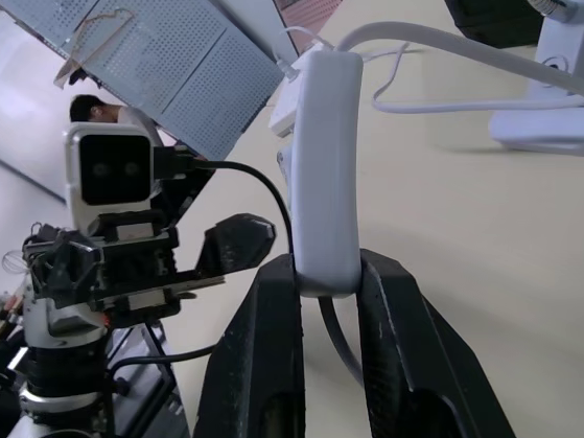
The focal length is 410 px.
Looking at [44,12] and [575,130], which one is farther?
[44,12]

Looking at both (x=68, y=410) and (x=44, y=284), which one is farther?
(x=68, y=410)

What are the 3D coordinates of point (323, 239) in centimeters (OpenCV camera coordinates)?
(0.7, 0.4, 8.7)

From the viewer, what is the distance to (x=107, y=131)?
216 millimetres

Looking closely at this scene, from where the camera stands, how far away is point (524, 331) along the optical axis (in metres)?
0.206

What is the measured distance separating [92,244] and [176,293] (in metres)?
0.053

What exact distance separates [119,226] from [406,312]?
0.593ft

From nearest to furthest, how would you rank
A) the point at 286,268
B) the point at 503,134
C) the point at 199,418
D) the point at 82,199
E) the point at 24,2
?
the point at 199,418
the point at 286,268
the point at 82,199
the point at 503,134
the point at 24,2

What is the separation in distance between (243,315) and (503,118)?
10.87 inches

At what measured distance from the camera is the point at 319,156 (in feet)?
0.296

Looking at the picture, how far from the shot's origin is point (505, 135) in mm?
283

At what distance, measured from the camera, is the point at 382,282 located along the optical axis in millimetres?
77

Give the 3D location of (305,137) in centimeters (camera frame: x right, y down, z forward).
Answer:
(0.3, -1.8, 9.1)

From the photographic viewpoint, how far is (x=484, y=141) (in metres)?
0.303

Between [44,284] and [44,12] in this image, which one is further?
[44,12]

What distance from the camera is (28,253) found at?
0.879 feet

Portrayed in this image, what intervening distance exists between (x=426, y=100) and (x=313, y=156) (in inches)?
12.87

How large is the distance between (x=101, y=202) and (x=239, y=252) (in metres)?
0.081

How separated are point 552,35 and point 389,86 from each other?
19.6 centimetres

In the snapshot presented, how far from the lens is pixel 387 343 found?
0.226 feet

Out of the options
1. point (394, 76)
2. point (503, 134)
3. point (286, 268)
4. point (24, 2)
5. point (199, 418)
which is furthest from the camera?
point (24, 2)

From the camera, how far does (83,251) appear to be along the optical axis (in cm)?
21.1

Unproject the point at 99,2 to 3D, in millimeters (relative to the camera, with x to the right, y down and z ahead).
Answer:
(-679, -765, 1441)
